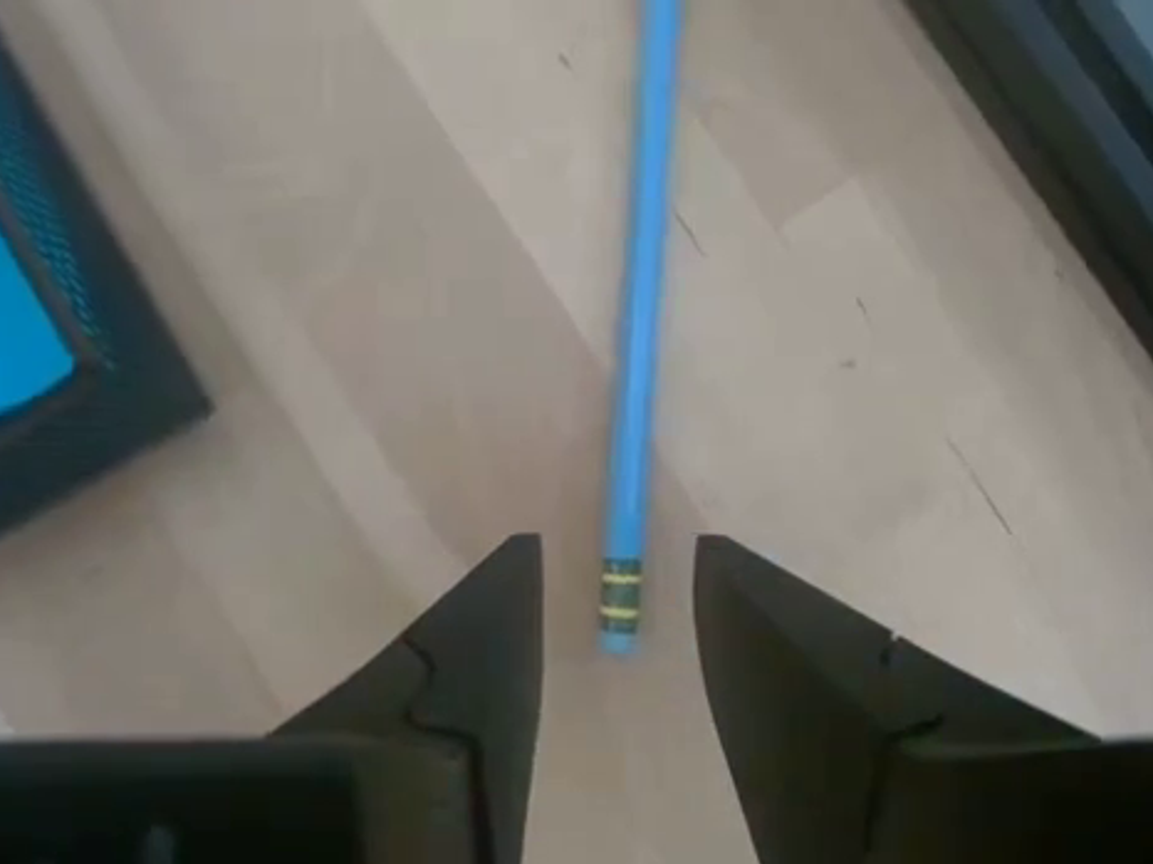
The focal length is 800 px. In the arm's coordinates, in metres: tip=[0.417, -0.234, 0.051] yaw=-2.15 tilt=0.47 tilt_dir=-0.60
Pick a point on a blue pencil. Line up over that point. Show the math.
Blue pencil: pixel (659, 45)
Spot straight below the gripper: (592, 563)
Gap right in the picture ~ 0.014 m
Gap up in the picture ~ 0.108 m
Picture right, in the arm's axes = (cos(yaw), sin(yaw)) = (cos(-2.15), sin(-2.15)) = (-0.547, -0.837)
Picture up, in the arm's axes = (-sin(yaw), cos(yaw)) = (0.837, -0.547)
Move = gap right * picture right + gap up * picture up = 0.014 * (-0.547, -0.837) + 0.108 * (0.837, -0.547) = (0.083, -0.071) m
New position = tip + move = (0.417, -0.234) + (0.083, -0.071) = (0.500, -0.305) m
Length of the move = sqrt(0.083**2 + (-0.071)**2) = 0.109 m
Already lined up (within 0.02 m)? 0.109 >= 0.02, so no
